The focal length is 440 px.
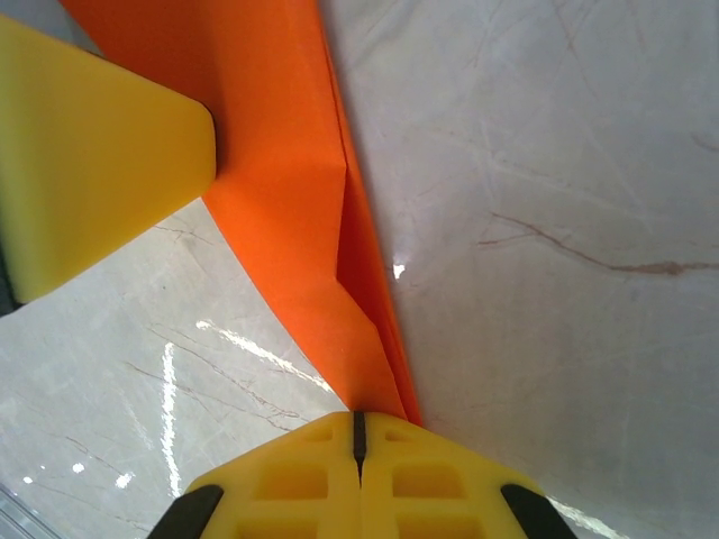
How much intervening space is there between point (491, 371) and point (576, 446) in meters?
0.019

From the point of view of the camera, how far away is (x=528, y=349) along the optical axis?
2.85 inches

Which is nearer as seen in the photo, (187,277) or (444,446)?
(444,446)

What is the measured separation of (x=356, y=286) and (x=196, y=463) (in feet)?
0.312

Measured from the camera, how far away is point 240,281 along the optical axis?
0.320ft

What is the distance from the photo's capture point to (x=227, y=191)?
0.086m

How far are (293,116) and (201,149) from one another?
0.059ft

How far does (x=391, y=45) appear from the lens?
6.4 centimetres

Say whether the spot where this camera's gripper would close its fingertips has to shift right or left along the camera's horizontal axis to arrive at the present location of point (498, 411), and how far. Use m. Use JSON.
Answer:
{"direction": "right", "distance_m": 0.025}

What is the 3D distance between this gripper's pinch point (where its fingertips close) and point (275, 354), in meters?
0.027

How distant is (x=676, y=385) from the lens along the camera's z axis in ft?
0.209

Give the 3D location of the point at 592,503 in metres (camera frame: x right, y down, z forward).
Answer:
(0.042, 0.041, 0.078)

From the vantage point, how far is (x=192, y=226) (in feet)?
0.321

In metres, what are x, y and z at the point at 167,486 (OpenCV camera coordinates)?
(-0.065, 0.076, 0.153)

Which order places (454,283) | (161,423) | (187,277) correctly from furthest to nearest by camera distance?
(161,423) → (187,277) → (454,283)

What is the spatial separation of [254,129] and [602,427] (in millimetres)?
78

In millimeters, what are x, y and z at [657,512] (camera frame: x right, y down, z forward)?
(50, 40, 73)

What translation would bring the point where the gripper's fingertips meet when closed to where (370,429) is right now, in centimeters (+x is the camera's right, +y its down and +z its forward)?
(0.1, -0.6, -1.2)

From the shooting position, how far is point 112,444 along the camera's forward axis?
6.36 inches

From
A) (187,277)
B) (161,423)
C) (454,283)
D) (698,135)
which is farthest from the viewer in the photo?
(161,423)

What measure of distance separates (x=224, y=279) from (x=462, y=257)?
0.180 feet

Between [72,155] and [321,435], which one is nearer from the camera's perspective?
[72,155]

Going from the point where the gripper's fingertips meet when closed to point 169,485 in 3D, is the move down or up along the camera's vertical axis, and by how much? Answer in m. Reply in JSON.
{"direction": "down", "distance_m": 0.040}

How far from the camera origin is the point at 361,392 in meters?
0.090

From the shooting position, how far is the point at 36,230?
2.07 inches

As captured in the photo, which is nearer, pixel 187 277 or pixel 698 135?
pixel 698 135

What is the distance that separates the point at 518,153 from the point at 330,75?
3.1cm
